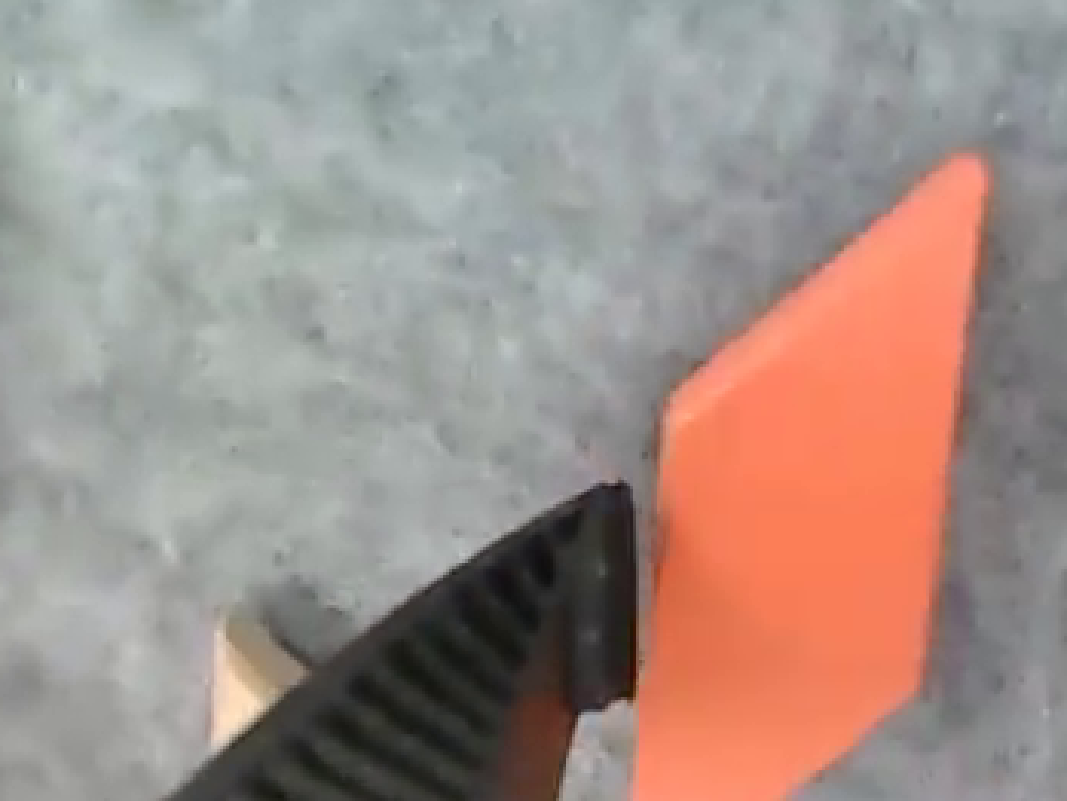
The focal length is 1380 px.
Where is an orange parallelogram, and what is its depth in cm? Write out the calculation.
Location: (805, 505)
Endpoints: (656, 511), (944, 549)
Apparent size = √((944 - 656)² + (549 - 511)²) = 290 px
Actual size ≈ 2.5 cm
Distance = focal length · actual size / apparent size = 1380 · 2.5 / 290 = 11.9 cm
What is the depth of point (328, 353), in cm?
12.0
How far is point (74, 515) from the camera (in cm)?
12.0
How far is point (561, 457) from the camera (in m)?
0.12
